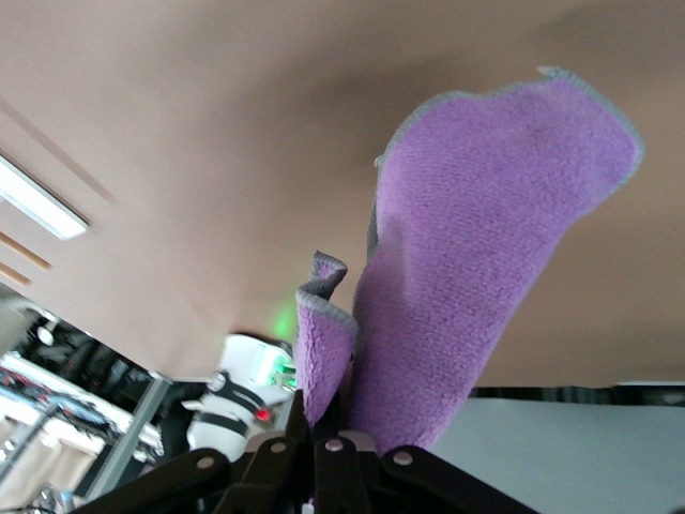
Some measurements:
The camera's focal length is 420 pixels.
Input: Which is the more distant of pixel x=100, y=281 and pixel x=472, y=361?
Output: pixel x=100, y=281
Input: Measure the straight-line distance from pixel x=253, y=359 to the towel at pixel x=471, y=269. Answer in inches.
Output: 31.8
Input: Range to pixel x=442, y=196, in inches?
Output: 6.8
